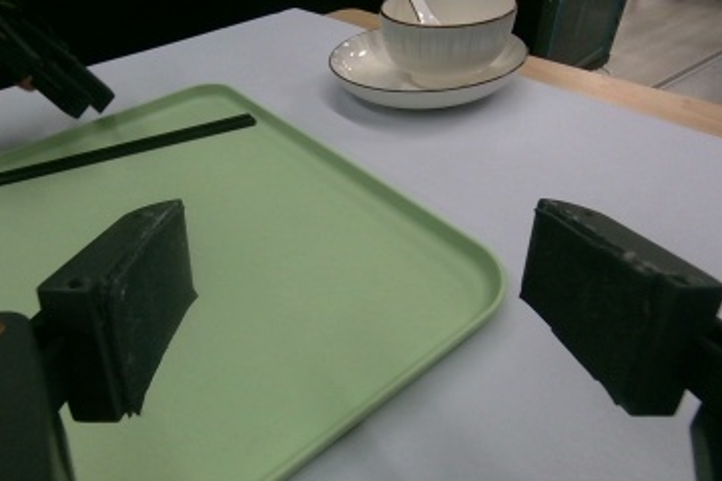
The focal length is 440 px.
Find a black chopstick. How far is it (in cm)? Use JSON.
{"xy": [27, 173], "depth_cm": 36.2}
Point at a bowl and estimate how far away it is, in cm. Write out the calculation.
Location: (442, 53)
Opposite edges: (386, 44), (504, 44)
Apparent size = 504 − 386 = 118 px
Physical size ≈ 9.6 cm
Depth = focal length × physical size ÷ apparent size = 440 × 9.6 ÷ 118 = 35.8 cm
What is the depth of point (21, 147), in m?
0.38
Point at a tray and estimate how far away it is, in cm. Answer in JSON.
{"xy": [347, 287], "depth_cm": 23.7}
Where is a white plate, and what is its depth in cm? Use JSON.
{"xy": [351, 65], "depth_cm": 43.1}
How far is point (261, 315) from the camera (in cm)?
22.9
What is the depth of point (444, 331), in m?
0.21
